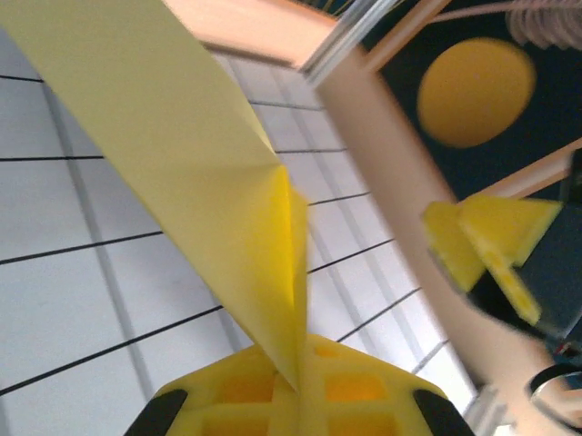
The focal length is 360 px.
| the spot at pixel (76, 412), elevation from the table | 0.0 centimeters |
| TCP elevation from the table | 27.9 centimeters |
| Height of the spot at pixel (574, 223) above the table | 32.6 centimeters |
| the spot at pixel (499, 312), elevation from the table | 25.7 centimeters |
